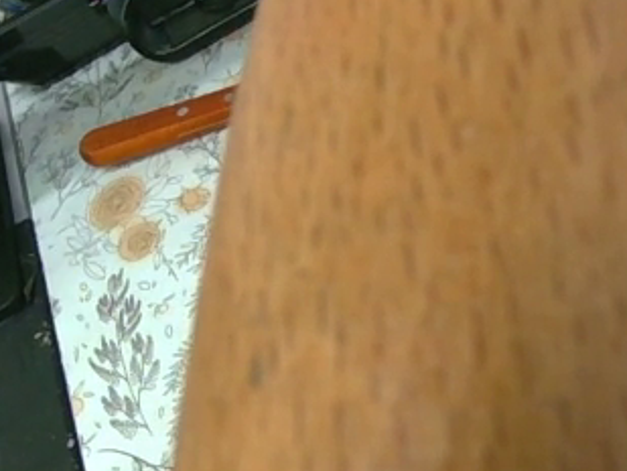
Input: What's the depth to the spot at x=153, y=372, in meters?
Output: 0.479 m.
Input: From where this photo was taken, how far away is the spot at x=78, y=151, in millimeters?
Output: 616 mm.
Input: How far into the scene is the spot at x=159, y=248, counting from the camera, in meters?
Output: 0.529 m.
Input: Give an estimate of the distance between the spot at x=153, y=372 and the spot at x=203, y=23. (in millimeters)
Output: 254 mm.
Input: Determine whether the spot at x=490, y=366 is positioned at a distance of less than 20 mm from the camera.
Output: No.
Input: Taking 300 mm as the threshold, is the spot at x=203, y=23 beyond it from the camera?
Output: Yes.
